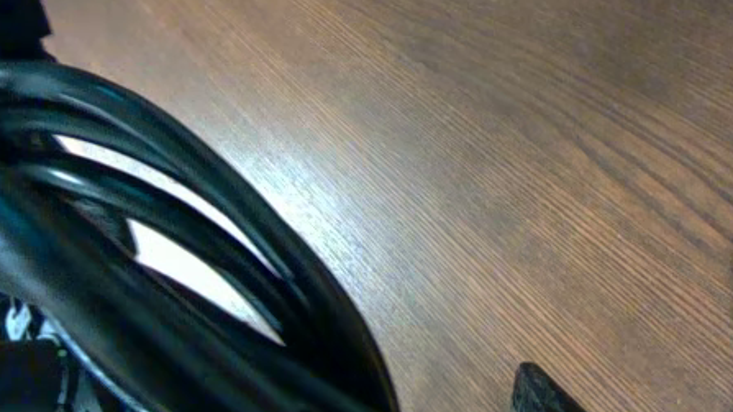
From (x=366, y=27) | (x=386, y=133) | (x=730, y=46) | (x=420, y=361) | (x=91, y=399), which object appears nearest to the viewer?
(x=730, y=46)

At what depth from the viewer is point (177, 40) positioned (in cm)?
45.7

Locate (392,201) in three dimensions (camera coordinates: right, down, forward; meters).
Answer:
(0.016, -0.003, 0.301)

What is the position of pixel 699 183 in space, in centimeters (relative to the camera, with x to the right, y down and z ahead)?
(13.8, -1.0, 20.9)

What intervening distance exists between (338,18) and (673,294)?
25.6 cm

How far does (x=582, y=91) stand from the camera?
9.63 inches

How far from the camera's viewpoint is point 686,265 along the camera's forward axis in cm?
20.8

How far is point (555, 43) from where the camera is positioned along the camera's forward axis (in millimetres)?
256

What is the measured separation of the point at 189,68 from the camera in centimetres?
44.0

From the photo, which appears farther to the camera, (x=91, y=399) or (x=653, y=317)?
(x=91, y=399)

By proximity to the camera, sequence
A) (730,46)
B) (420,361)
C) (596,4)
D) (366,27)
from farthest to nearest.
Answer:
1. (366,27)
2. (420,361)
3. (596,4)
4. (730,46)

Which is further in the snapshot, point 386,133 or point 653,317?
point 386,133

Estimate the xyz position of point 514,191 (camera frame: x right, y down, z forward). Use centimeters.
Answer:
(7.3, -0.7, 25.8)

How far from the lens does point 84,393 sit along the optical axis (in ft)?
1.304

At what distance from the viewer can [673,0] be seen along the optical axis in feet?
0.739

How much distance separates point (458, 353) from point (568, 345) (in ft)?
0.182

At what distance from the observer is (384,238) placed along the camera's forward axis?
11.84 inches

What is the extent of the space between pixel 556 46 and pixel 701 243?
0.115 meters

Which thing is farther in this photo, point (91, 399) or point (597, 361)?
point (91, 399)

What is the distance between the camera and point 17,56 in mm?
157

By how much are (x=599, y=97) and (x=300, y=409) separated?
0.727 feet

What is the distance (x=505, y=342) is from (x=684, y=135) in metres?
0.122

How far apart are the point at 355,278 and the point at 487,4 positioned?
0.556ft
